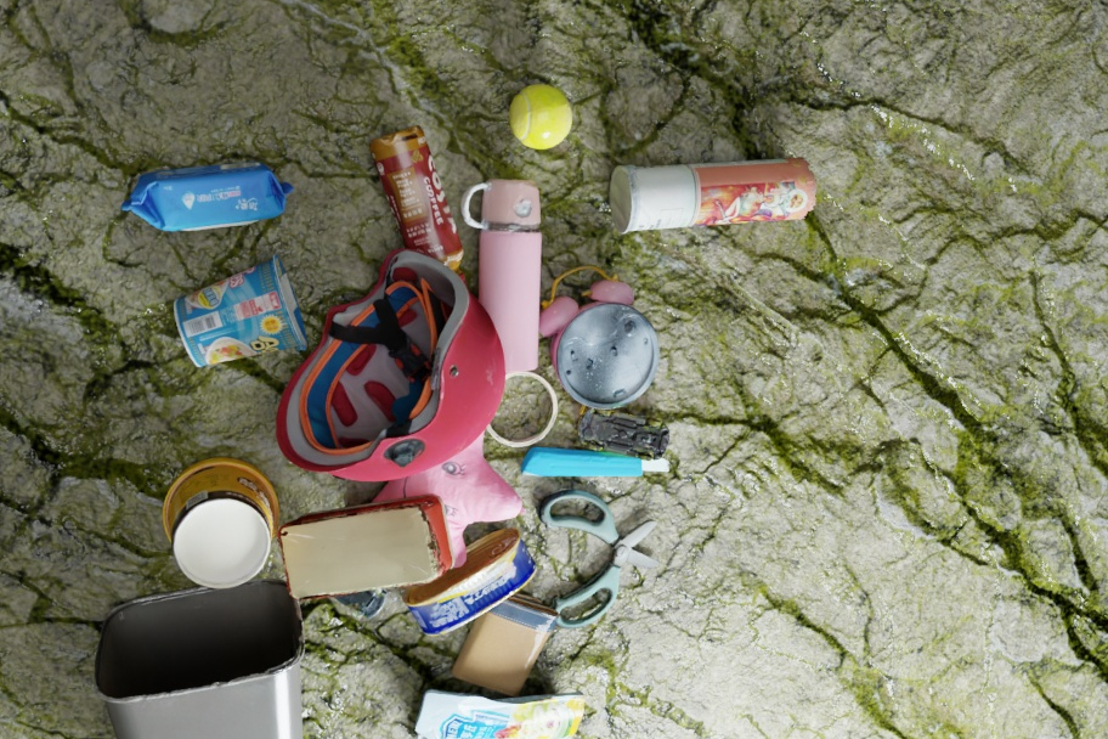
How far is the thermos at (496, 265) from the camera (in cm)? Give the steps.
Edge pixels: (502, 179), (508, 375)
True span across the view ≈ 20.5 cm
Apparent span = √((508 − 502)² + (375 − 179)²) = 196 px
Focal length ≈ 1110 px
Depth = focal length × true span / apparent span = 1110 × 20.5 / 196 = 116.1 cm
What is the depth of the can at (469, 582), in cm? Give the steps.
Edge pixels: (417, 621), (524, 546)
True span across the view ≈ 14.5 cm
Apparent span = √((524 − 417)² + (621 − 546)²) = 131 px
Depth = focal length × true span / apparent span = 1110 × 14.5 / 131 = 122.9 cm
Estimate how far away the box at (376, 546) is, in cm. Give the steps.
Edge pixels: (283, 562), (448, 537)
True span across the view ≈ 17.1 cm
Apparent span = √((448 − 283)² + (562 − 537)²) = 167 px
Depth = focal length × true span / apparent span = 1110 × 17.1 / 167 = 113.7 cm
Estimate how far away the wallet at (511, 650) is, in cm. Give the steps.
Edge pixels: (530, 595), (480, 687)
True span across the view ≈ 11.9 cm
Apparent span = √((530 − 480)² + (687 − 595)²) = 105 px
Depth = focal length × true span / apparent span = 1110 × 11.9 / 105 = 125.8 cm
